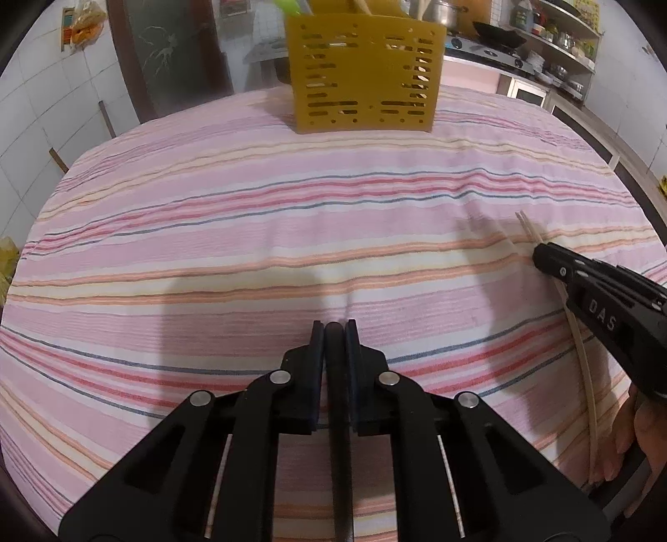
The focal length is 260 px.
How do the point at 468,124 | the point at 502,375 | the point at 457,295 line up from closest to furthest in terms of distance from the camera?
1. the point at 502,375
2. the point at 457,295
3. the point at 468,124

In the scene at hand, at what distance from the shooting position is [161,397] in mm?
104

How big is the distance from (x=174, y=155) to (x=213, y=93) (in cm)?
138.1

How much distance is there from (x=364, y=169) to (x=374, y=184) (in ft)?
0.07

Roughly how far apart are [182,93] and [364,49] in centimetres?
154.2

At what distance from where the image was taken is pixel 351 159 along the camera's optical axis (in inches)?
8.20

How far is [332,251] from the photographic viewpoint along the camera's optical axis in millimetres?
155

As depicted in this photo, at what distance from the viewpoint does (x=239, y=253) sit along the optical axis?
15.7cm

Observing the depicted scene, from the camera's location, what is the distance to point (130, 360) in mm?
113

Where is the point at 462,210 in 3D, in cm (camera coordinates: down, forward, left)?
(-4.1, 17.2, -9.6)

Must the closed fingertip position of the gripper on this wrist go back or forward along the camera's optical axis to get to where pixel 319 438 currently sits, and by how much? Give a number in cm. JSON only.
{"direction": "back", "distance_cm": 3.4}

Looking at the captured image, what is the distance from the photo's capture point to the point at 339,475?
80mm

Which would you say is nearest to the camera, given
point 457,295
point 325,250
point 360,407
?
point 360,407

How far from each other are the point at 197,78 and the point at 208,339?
1615 mm

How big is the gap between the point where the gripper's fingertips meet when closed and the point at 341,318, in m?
0.009

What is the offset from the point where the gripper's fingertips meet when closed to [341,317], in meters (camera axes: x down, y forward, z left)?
(-0.008, 0.001, -0.004)

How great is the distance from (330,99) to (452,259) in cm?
19.1

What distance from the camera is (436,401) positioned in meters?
0.07

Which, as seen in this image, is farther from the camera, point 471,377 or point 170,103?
point 170,103

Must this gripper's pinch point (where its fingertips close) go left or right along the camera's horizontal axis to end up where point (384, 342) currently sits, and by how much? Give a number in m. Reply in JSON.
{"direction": "right", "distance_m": 0.026}

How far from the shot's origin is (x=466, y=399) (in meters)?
0.06

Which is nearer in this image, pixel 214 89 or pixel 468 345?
pixel 468 345

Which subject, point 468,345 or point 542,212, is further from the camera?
point 542,212

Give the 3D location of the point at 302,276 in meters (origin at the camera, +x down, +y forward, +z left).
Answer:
(0.006, 0.147, 0.017)

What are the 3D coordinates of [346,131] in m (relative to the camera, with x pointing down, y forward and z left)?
(-0.142, 0.245, -0.014)

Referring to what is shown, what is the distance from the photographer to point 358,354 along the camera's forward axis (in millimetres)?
92

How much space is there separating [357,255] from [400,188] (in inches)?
2.85
